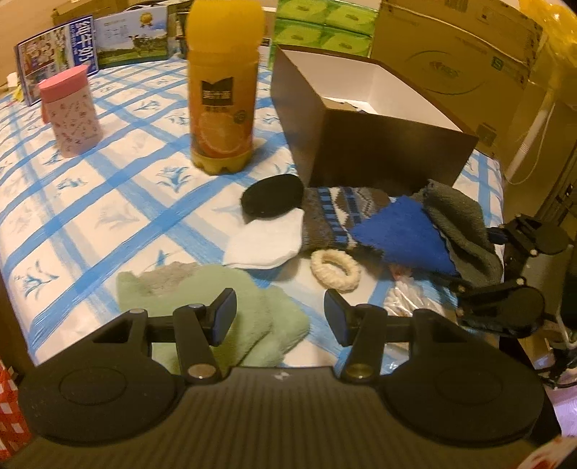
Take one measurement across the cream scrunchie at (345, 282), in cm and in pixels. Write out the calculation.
Actual size ~ 4.8 cm
Opposite edges: (311, 270), (360, 270)
Size in pixels = 360 - 311 = 49 px
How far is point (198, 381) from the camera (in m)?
0.06
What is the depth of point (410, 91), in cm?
42.4
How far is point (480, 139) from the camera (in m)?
0.51
